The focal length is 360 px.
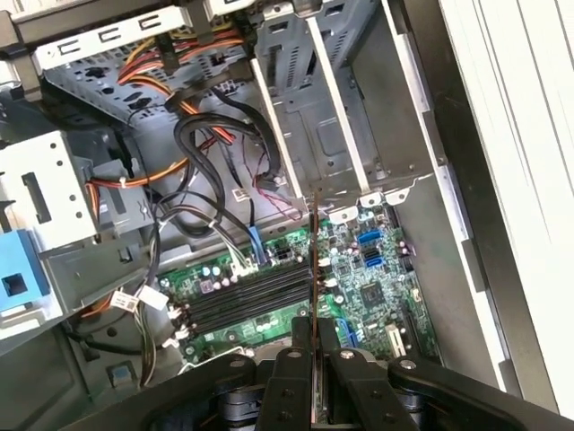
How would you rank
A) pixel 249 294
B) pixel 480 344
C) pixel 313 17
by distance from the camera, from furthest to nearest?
pixel 249 294, pixel 480 344, pixel 313 17

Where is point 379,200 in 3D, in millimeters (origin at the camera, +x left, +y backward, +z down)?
(-54, -207, -11)

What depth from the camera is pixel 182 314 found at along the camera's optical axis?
1.093ft

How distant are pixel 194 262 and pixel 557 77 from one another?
1.369 ft

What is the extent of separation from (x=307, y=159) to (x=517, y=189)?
8.85 inches

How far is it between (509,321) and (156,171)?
1.024 feet

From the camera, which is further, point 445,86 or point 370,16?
point 370,16

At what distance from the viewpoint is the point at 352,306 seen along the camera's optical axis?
1.167ft

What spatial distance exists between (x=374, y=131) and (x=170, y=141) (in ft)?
0.661

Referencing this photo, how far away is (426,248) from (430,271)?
2.6 cm

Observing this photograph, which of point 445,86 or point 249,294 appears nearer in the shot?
point 445,86

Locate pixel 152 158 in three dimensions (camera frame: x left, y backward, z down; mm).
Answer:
(132, -347, -60)

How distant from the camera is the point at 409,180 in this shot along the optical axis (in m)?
0.226

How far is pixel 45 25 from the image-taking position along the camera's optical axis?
7.12 inches

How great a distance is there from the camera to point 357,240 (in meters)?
0.347

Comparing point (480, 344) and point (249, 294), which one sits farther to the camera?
point (249, 294)

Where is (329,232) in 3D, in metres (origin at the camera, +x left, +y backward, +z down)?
(-0.041, -0.349, 0.013)

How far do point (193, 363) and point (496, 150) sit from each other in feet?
1.240

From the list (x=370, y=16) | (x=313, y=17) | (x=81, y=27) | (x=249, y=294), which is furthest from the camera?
(x=249, y=294)

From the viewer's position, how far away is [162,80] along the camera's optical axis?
270 millimetres

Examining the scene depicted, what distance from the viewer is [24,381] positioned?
299mm

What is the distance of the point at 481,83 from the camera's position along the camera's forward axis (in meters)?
0.361

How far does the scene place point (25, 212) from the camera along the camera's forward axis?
0.196 metres
